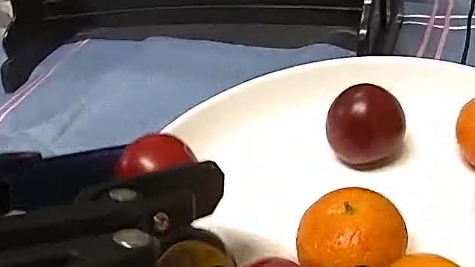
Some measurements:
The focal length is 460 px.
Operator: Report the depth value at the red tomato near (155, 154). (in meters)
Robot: ~0.145 meters
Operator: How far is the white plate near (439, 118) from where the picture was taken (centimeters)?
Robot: ~24.7 centimeters
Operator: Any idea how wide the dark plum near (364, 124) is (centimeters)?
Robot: ~4.0 centimeters
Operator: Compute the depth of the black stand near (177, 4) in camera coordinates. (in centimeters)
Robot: ~35.3 centimeters
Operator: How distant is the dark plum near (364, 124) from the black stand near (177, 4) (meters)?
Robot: ~0.216 meters
